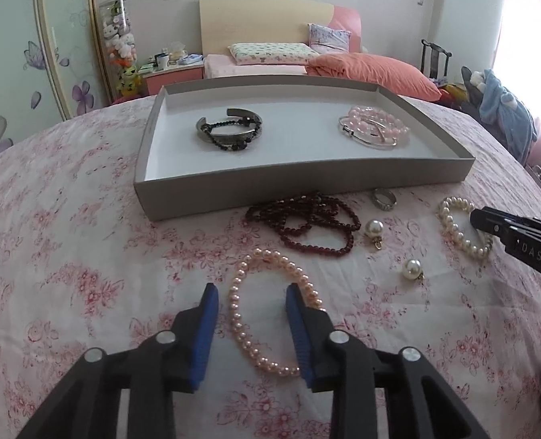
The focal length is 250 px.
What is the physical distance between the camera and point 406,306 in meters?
0.13

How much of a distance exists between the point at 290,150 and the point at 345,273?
12.7 cm

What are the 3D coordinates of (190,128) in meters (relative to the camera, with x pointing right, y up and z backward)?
(-0.084, 0.099, -0.243)

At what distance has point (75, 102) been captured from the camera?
108.8 centimetres

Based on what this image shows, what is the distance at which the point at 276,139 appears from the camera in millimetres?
233

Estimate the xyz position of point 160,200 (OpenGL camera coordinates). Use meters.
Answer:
(-0.069, 0.012, -0.144)

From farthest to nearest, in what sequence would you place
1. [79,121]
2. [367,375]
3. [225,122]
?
[79,121] → [225,122] → [367,375]

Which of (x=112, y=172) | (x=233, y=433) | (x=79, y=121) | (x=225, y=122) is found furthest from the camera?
(x=79, y=121)

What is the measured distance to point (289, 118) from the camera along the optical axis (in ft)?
0.88

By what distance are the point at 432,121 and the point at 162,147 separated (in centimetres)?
32.6

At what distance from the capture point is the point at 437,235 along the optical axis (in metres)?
0.17

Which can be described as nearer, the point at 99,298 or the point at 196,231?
the point at 99,298

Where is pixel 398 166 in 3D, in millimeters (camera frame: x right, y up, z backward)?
(103, 43, -175)

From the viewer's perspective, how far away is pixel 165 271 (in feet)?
0.44

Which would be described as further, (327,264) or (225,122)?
(225,122)

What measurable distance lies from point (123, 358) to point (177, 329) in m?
0.02

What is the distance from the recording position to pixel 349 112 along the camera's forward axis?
0.27m

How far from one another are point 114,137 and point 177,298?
227 mm

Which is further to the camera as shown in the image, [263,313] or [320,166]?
[320,166]

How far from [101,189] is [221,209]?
0.11 meters

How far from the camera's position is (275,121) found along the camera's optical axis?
0.26 m

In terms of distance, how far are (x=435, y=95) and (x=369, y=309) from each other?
1576 millimetres

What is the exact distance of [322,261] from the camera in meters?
0.14
